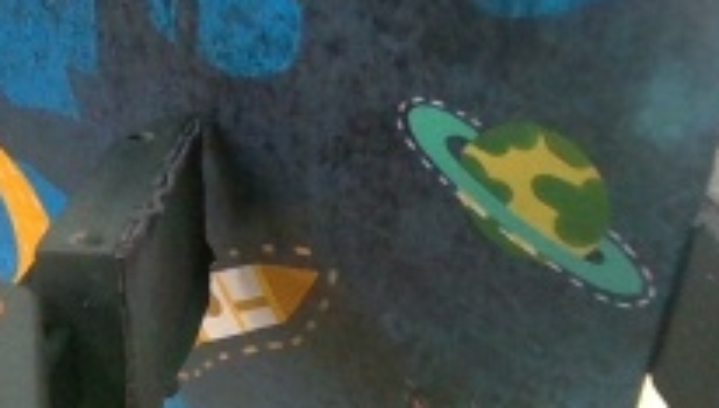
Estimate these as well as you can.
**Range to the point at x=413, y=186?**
3.3 inches

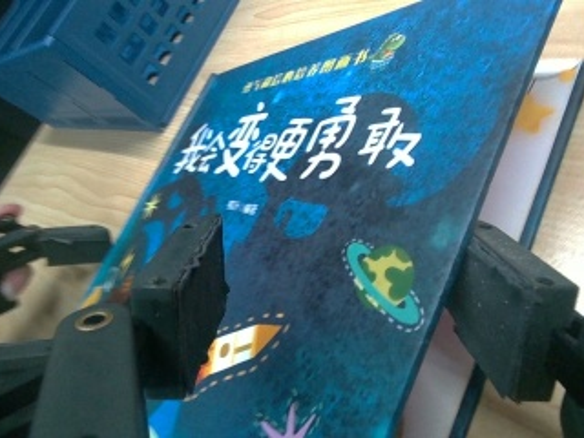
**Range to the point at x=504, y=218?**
5.0 inches

